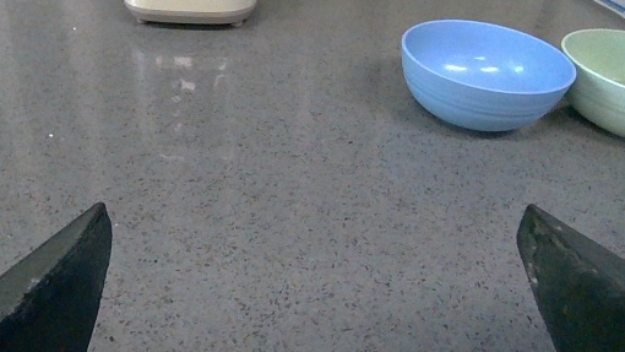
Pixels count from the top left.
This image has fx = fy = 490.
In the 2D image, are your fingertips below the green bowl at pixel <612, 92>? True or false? True
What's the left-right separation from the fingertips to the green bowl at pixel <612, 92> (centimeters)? Right by 25.6 centimeters
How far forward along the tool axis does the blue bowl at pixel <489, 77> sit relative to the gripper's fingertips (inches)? Approx. 12.6 inches
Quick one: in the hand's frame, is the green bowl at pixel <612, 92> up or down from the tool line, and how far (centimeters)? Down by 9.7 centimeters
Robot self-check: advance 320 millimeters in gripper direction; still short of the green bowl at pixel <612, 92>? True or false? False
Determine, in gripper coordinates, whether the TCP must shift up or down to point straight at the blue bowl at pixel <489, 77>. Down
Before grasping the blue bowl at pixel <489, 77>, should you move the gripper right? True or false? True
